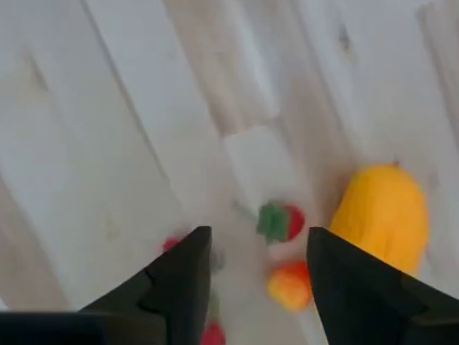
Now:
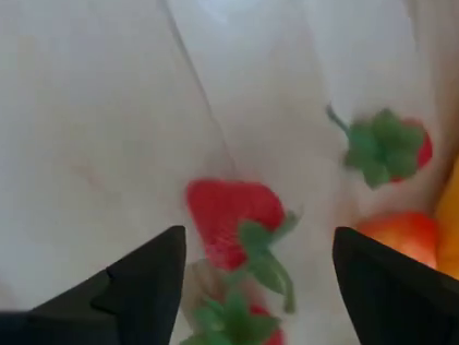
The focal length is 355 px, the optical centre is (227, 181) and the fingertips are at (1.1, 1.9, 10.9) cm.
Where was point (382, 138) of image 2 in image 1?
[274, 214]
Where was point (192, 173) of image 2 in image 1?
[167, 232]
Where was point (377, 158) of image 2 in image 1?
[271, 227]
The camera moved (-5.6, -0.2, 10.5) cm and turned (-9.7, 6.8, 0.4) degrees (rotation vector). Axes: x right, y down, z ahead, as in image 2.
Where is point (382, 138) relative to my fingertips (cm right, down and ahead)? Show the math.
In image 1: (274, 214)
Lens distortion: small
Without the rotation = (274, 214) rotated by (9.7, -6.8, -0.4) degrees = (231, 153)
Disparity in x = 231 − 382 = -151 px
Pixels from centre = 231 − 227 = 4 px
Depth = (focal length × move right − pixels from centre × move ahead) / disparity = (355 × (-5.6) − 4 × 10.5) / (-151) = (-1988 − 42) / (-151) = -2030 / (-151) = 13.4 cm
Right of the camera = (x − centre x) × depth / focal length = (382 − 227) × 13.4 / 355 = 5.9 cm
Down from the camera = (y − centre y) × depth / focal length = (138 − 181) × 13.4 / 355 = -1.6 cm
Offset = (right, down, depth) − fingertips = (5.9, -1.6, 13.4) − (1.1, 1.9, 10.9) = (4.8, -3.5, 2.5) cm
Would the fingertips close on that exact spot? no
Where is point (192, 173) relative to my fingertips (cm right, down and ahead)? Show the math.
In image 1: (167, 232)
Lens distortion: small
Without the rotation = (167, 232) rotated by (9.7, -6.8, -0.4) degrees = (123, 173)
Disparity in x = 123 − 192 = -69 px
Pixels from centre = 123 − 227 = -104 px
Depth = (focal length × move right − pixels from centre × move ahead) / disparity = (355 × (-5.6) − (-104) × 10.5) / (-69) = (-1988 − (-1092)) / (-69) = -896 / (-69) = 13.0 cm
Right of the camera = (x − centre x) × depth / focal length = (192 − 227) × 13.0 / 355 = -1.3 cm
Down from the camera = (y − centre y) × depth / focal length = (173 − 181) × 13.0 / 355 = -0.3 cm
Offset = (right, down, depth) − fingertips = (-1.3, -0.3, 13.0) − (1.1, 1.9, 10.9) = (-2.4, -2.2, 2.1) cm
Would the fingertips close on that exact spot? no
